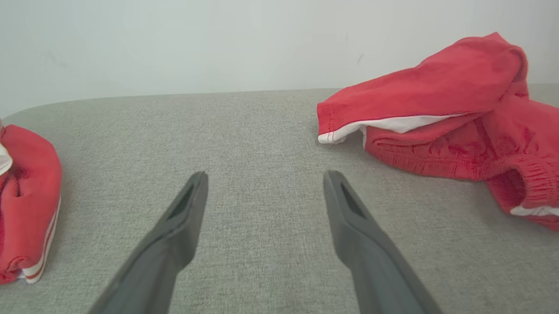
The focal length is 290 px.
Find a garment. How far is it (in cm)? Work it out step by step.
Position in the image: (449, 120)
Edge pixels: (472, 179), (521, 50)
Size in pixels = √((521 − 472)² + (179 − 50)²) = 138 px
True size ≈ 10.5 cm
Distance from the camera = focal length × true size ÷ size in pixels = 290 × 10.5 ÷ 138 = 22.1 cm
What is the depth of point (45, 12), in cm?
51.0
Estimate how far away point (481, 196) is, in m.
0.226
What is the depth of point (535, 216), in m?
0.197
